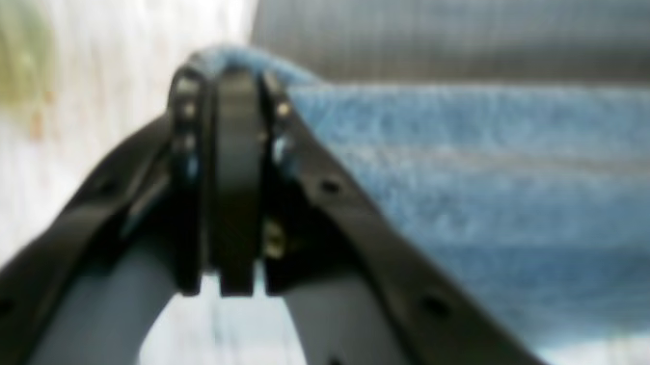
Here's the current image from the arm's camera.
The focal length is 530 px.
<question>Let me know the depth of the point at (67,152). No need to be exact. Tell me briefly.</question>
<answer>From where the picture was taken, the point at (67,152) is about 32 cm away.</answer>
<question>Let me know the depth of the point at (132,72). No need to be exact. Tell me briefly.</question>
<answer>From where the picture was taken, the point at (132,72) is about 33 cm away.</answer>
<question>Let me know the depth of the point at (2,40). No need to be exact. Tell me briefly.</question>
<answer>From where the picture was taken, the point at (2,40) is about 33 cm away.</answer>
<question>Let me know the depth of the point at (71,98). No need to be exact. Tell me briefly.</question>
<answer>From where the picture was taken, the point at (71,98) is about 32 cm away.</answer>
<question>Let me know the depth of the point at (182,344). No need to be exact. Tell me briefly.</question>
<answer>From where the picture was taken, the point at (182,344) is about 31 cm away.</answer>
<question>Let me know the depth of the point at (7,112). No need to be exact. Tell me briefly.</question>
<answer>From where the picture was taken, the point at (7,112) is about 32 cm away.</answer>
